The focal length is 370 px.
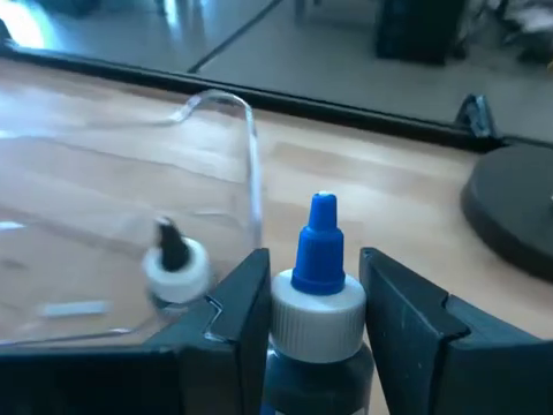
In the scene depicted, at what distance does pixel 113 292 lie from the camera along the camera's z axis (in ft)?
0.897

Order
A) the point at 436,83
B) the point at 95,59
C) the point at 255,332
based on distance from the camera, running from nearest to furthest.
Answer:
the point at 255,332 < the point at 95,59 < the point at 436,83

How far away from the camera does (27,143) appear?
0.402 metres

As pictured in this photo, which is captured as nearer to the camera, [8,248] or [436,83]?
[8,248]

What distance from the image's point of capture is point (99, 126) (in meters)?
0.425

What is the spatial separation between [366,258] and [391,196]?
0.865 ft

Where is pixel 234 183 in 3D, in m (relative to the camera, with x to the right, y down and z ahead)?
(-0.039, -0.022, 0.356)

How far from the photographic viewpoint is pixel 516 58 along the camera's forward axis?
2.624m

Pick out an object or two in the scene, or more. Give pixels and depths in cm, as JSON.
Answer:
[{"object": "blue food coloring bottle", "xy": [317, 287], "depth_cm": 9.0}]

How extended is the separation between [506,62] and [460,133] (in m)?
2.767

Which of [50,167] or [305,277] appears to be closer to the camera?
[305,277]

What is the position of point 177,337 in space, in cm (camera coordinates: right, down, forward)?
(-1.6, 2.1, 6.0)

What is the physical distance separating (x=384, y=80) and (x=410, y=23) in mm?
422

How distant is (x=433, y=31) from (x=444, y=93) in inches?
18.10

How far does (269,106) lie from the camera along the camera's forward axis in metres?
0.445

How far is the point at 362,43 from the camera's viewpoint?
275.3cm

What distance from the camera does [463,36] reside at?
2.630 metres

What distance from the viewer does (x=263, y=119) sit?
1.429ft
